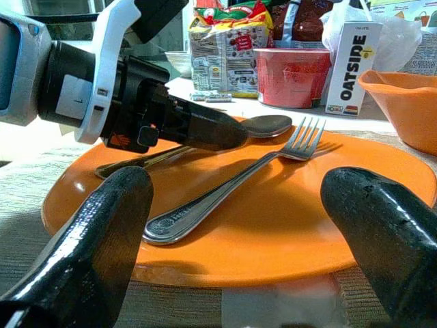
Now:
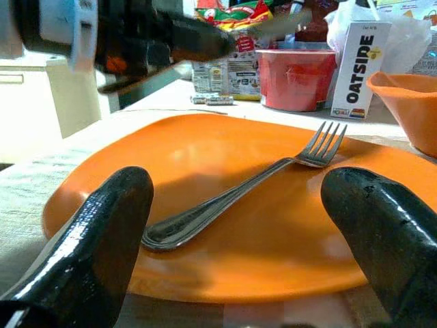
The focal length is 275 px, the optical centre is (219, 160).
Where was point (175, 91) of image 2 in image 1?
[174, 89]
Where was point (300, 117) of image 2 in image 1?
[297, 113]
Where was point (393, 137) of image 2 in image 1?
[383, 132]
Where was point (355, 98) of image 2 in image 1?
[348, 95]
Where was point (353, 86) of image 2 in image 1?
[346, 84]
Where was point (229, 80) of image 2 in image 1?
[228, 78]
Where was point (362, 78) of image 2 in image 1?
[355, 77]
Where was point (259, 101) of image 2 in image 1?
[256, 98]
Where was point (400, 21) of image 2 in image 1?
[391, 22]
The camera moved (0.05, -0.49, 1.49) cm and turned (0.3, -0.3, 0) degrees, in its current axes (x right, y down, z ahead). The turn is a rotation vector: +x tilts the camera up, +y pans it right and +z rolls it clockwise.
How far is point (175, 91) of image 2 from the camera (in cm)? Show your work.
Match in image 1: (174, 89)
Lens distortion: small
Without the rotation = (174, 89) rotated by (-0.3, 0.3, 0) degrees = (176, 91)
Shift in x = 176 − 175 = 1 px, too small to triangulate
Depth by eye ≈ 55.0 cm
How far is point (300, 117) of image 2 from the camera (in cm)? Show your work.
Match in image 1: (297, 113)
Lens distortion: small
Without the rotation = (297, 113) rotated by (-0.3, 0.3, 0) degrees = (298, 114)
Shift in y = 114 − 117 = -3 px, too small to triangulate
Depth by eye ≈ 37.4 cm
